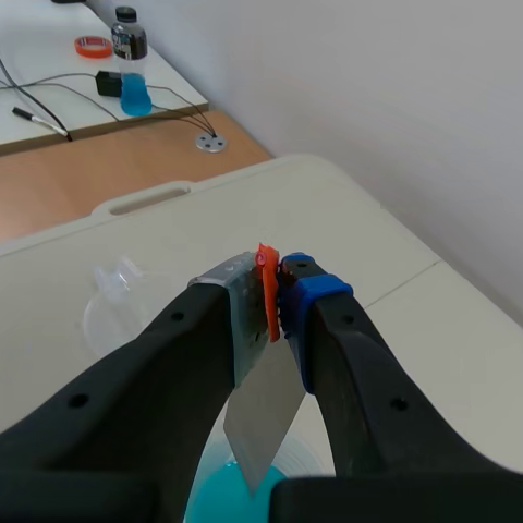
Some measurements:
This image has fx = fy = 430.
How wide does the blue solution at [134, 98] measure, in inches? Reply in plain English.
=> 2.4 inches, roughly.
